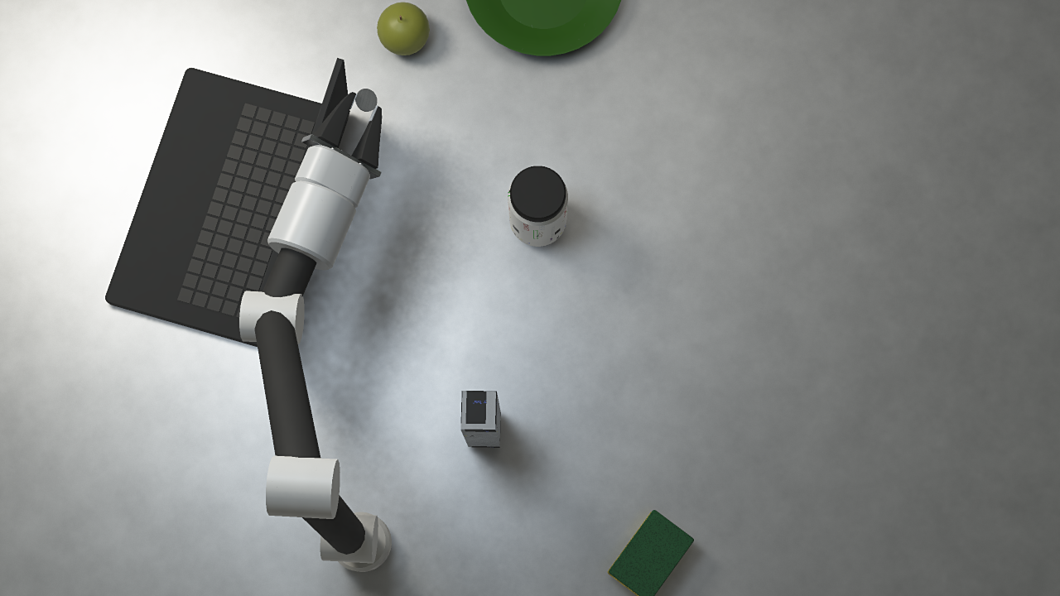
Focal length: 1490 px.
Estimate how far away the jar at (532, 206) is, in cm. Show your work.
Real size ≈ 6.7 cm
Opposite edges: (508, 206), (566, 206)
Apparent size = 566 − 508 = 58 px
Depth = focal length × real size ÷ apparent size = 1490 × 6.7 ÷ 58 = 172.1 cm
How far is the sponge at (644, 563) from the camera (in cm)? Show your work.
Real size ≈ 9.1 cm
Opposite edges: (627, 587), (674, 524)
Apparent size = √((674 − 627)² + (587 − 524)²) = 79 px
Depth = focal length × real size ÷ apparent size = 1490 × 9.1 ÷ 79 = 171.6 cm
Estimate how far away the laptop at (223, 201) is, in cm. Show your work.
Real size ≈ 31.6 cm
Opposite edges: (180, 324), (264, 87)
Apparent size = √((264 − 180)² + (324 − 87)²) = 251 px
Depth = focal length × real size ÷ apparent size = 1490 × 31.6 ÷ 251 = 187.6 cm
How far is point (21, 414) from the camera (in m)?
1.80
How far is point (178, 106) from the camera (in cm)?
186.8
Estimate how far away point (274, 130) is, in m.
1.86
